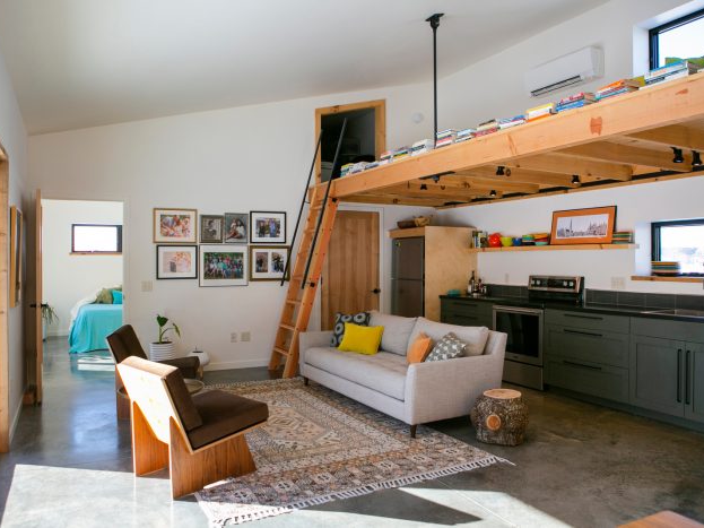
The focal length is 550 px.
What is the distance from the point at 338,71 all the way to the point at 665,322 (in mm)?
3887

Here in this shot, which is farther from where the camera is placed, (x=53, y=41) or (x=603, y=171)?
(x=603, y=171)

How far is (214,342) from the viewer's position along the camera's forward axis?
252 inches

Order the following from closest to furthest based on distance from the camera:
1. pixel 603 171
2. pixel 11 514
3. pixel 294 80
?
1. pixel 11 514
2. pixel 603 171
3. pixel 294 80

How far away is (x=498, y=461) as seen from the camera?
3.55 meters

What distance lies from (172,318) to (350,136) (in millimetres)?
4222

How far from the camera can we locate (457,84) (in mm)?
7043

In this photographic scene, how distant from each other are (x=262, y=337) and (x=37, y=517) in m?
3.93

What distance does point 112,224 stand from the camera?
958cm

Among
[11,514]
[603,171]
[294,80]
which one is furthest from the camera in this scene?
[294,80]

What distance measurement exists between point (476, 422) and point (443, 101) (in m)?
4.71

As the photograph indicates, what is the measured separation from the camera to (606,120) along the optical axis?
9.97ft

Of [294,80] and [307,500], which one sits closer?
[307,500]

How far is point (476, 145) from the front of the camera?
3975 mm

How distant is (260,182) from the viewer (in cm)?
659

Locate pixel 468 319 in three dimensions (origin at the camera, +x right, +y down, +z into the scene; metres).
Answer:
(1.36, 0.65, 6.40)

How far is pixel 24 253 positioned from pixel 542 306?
5.19 m

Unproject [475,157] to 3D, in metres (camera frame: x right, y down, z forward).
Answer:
(0.89, -0.77, 3.98)

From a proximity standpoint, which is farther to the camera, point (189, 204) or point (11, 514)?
point (189, 204)

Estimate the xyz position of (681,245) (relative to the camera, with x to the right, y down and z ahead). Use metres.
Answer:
(2.92, -0.16, 4.87)

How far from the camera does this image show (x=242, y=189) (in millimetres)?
6505

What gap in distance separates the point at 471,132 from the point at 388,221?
341 centimetres

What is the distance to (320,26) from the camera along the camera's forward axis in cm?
422
